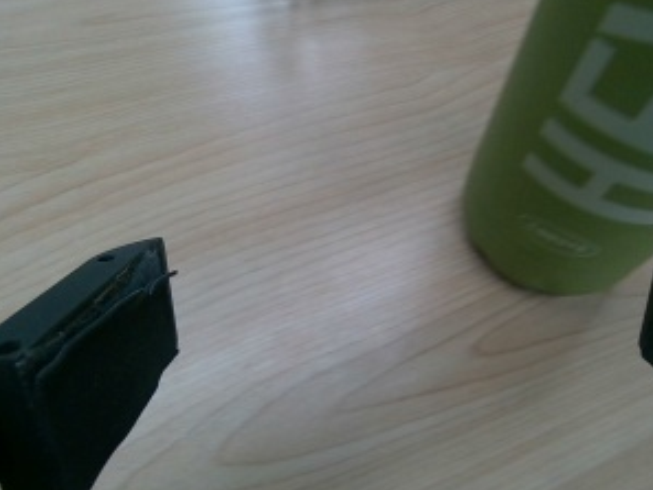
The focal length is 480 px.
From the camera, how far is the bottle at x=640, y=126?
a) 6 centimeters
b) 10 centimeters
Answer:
b) 10 centimeters
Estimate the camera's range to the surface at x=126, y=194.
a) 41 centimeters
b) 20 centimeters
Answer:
b) 20 centimeters
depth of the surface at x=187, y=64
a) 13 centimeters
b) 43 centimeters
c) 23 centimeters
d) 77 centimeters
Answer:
c) 23 centimeters
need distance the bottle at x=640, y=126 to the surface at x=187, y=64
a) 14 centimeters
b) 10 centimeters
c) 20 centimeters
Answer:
c) 20 centimeters
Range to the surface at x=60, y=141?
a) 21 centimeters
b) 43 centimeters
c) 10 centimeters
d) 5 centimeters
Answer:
a) 21 centimeters
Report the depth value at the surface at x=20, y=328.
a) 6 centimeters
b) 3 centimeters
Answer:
a) 6 centimeters
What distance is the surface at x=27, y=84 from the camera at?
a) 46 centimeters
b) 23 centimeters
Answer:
b) 23 centimeters
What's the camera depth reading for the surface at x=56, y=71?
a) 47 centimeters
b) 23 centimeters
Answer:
b) 23 centimeters
